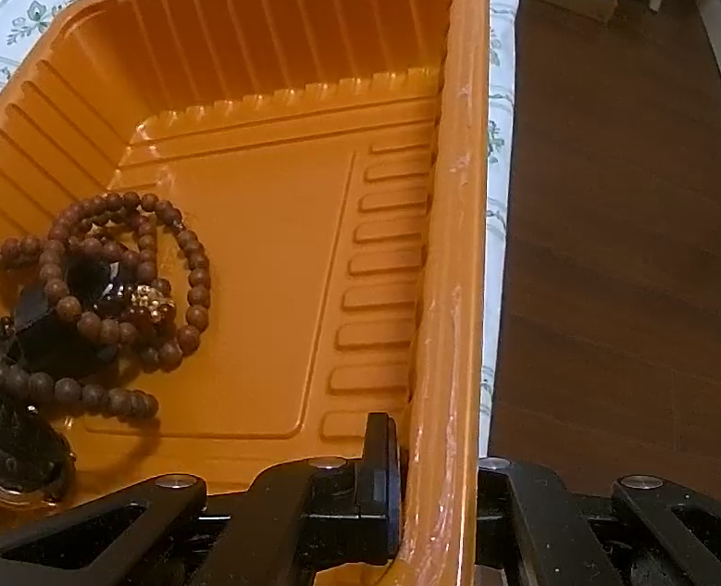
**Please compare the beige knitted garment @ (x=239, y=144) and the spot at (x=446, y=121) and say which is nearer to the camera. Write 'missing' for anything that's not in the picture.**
missing

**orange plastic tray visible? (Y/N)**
Y

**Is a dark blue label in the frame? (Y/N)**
N

